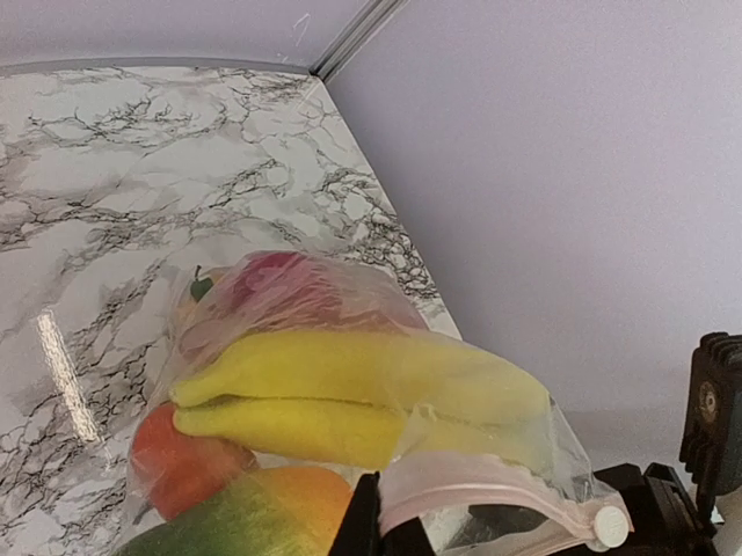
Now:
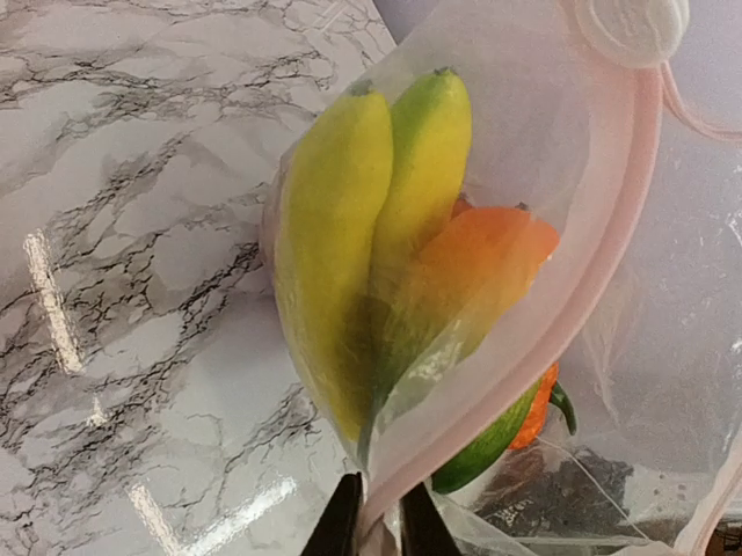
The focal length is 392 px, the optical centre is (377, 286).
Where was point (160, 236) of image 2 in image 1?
[149, 347]
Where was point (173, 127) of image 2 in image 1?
[152, 255]
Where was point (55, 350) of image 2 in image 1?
[76, 438]
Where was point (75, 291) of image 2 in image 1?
[89, 393]
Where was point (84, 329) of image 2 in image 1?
[97, 422]
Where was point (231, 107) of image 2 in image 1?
[198, 229]
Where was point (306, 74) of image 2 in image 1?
[264, 185]
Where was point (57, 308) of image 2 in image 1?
[75, 407]
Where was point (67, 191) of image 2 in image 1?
[75, 316]
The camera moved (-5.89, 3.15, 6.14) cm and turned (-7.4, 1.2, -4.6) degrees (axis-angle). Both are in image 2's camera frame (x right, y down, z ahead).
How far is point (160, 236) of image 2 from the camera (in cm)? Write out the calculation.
Same point in image 1: (149, 347)
Lens distortion: too large to triangulate
Depth: about 23.0 cm
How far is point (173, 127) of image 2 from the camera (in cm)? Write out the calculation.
Same point in image 1: (152, 255)
Lens distortion: too large to triangulate
Depth: about 25.0 cm
